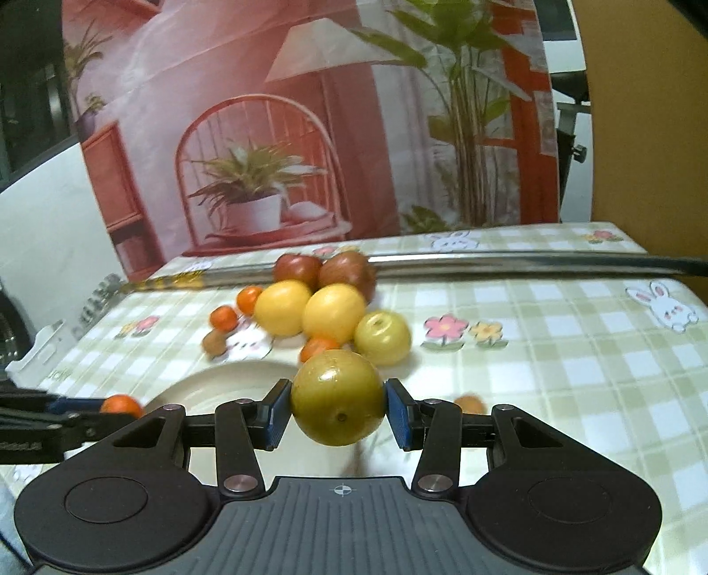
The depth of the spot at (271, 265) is 45 centimeters.
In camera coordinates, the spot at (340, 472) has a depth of 19 centimeters.
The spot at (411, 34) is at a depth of 48 centimeters.
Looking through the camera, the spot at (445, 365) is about 26 centimeters away.
